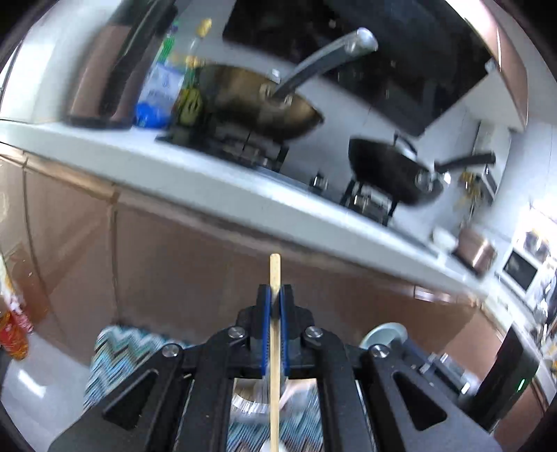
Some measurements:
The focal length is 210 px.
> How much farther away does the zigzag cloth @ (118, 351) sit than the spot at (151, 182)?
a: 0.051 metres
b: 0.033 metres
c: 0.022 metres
a: 0.051 metres
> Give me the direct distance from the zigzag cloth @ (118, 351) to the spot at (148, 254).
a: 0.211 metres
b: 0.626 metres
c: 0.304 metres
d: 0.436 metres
a: 0.211 metres
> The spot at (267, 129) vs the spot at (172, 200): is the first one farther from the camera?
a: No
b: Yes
b: Yes
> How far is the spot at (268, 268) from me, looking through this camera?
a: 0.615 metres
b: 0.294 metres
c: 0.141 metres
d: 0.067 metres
b: 0.294 metres
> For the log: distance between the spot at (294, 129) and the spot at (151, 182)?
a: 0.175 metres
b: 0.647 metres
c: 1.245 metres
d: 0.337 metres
d: 0.337 metres
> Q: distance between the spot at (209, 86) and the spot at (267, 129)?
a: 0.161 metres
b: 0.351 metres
a: 0.161 metres
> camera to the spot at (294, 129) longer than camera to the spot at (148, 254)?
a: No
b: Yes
b: Yes
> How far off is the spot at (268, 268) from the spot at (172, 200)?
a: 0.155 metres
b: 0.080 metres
a: 0.155 metres
